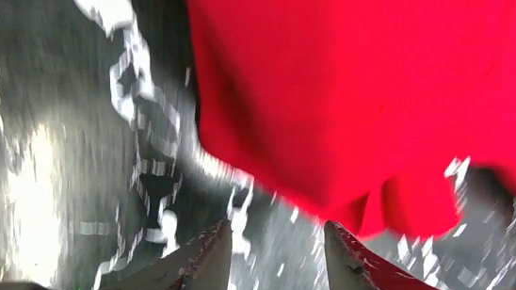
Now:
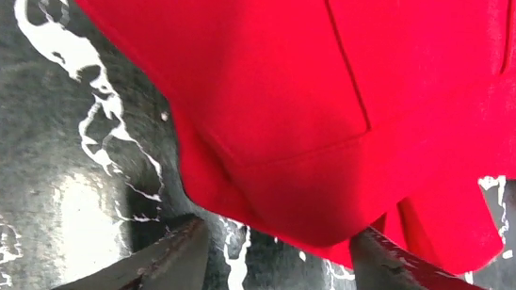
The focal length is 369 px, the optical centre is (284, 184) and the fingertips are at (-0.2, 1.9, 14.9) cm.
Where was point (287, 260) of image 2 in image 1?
[283, 214]
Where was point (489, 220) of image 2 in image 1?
[449, 201]
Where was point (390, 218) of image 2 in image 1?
[372, 197]
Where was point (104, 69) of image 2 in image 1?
[136, 24]
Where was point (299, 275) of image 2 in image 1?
[291, 229]
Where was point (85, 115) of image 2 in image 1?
[116, 65]
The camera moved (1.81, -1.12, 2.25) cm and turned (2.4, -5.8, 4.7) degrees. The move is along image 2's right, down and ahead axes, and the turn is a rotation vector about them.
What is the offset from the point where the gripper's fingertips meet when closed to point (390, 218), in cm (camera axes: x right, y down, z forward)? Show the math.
In image 1: (372, 197)
Lens distortion: small
Corrected for the turn = (372, 197) rotated by (-2.4, 5.8, -4.7) degrees = (414, 204)
Disparity in x = 414 - 390 = 24 px
Pixels from centre = 414 - 284 = 130 px
Depth = (focal length × move right - pixels from centre × move ahead) / disparity = (369 × 1.81 - 130 × 2.25) / 24 = (667.89 - 292.5) / 24 = 375.39 / 24 = 15.6 cm
Right of the camera = (x - centre x) × depth / focal length = (390 - 284) × 15.6 / 369 = 4.5 cm
Down from the camera = (y - centre y) × depth / focal length = (218 - 184) × 15.6 / 369 = 1.4 cm
Offset = (right, down, depth) - fingertips = (4.5, 1.4, 15.6) - (-0.2, 1.9, 14.9) = (4.7, -0.5, 0.7) cm
Between the fingers? maybe
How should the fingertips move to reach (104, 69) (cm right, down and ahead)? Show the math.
In image 1: (136, 24)
Lens distortion: small
Corrected for the turn = (136, 24) rotated by (-2.4, 5.8, -4.7) degrees = (169, 58)
Disparity in x = 169 - 104 = 65 px
Pixels from centre = 169 - 284 = -115 px
Depth = (focal length × move right - pixels from centre × move ahead) / disparity = (369 × 1.81 - (-115) × 2.25) / 65 = (667.89 - (-258.75)) / 65 = 926.64 / 65 = 14.3 cm
Right of the camera = (x - centre x) × depth / focal length = (104 - 284) × 14.3 / 369 = -7.0 cm
Down from the camera = (y - centre y) × depth / focal length = (69 - 184) × 14.3 / 369 = -4.5 cm
Offset = (right, down, depth) - fingertips = (-7.0, -4.5, 14.3) - (-0.2, 1.9, 14.9) = (-6.8, -6.4, -0.6) cm
Between the fingers? no
